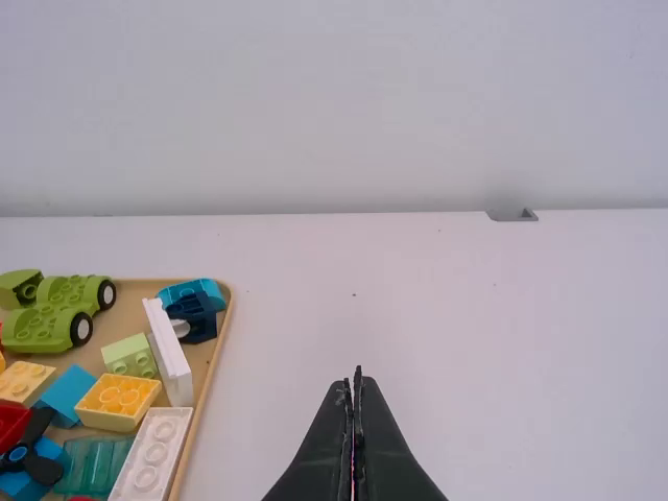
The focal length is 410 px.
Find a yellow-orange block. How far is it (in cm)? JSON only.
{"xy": [117, 402], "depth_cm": 28.1}
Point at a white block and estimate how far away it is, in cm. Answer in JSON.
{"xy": [144, 479], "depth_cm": 24.5}
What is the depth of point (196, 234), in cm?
51.5
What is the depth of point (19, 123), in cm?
51.2
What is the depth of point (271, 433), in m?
0.288
